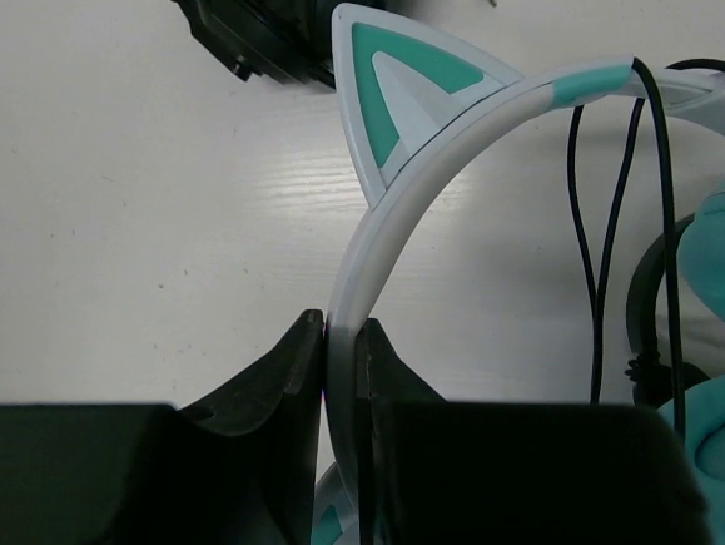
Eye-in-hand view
### Next: the spot at <64, 229> or the spot at <458, 87>, which is closer to the camera?
Looks like the spot at <458, 87>.

### Estimate how far from the lens the spot at <26, 113> is. Round it.
Depth: 15 inches.

### How far off is the spot at <188, 312> from whoever took this picture? Round it.
The spot at <188, 312> sits about 15 inches away.

### What distance is the spot at <89, 386> from the camera at? Round it.
Around 16 inches.

### Of the two, the spot at <446, 457> and the spot at <223, 108>, which one is farther back?
It's the spot at <223, 108>.

### Estimate, in the real 3D scene, the distance from the spot at <188, 312> to the spot at <89, 386>. Round it.
I'd say 5 inches.

### I'd like to know the distance between the spot at <446, 457> and the spot at <64, 229>. Round it.
About 17 inches apart.

